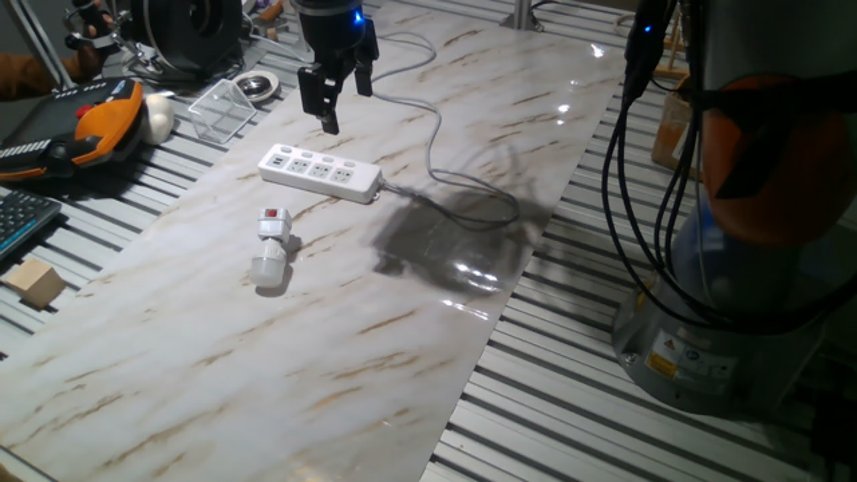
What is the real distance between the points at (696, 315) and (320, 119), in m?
0.508
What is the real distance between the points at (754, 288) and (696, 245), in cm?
7.2
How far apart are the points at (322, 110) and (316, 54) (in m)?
0.066
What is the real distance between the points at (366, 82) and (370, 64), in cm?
2.6
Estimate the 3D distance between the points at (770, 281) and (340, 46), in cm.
54.4
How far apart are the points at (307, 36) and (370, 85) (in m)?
0.137
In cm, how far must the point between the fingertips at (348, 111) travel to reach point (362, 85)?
4.5
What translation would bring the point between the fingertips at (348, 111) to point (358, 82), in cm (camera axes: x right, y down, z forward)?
1.1, -4.3, 1.2
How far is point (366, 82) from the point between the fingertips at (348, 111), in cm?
4.8
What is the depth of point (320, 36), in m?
0.721
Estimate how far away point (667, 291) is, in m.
0.698
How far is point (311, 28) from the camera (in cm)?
71.8
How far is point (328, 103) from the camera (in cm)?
77.3
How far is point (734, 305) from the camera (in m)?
0.653
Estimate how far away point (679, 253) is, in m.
0.689
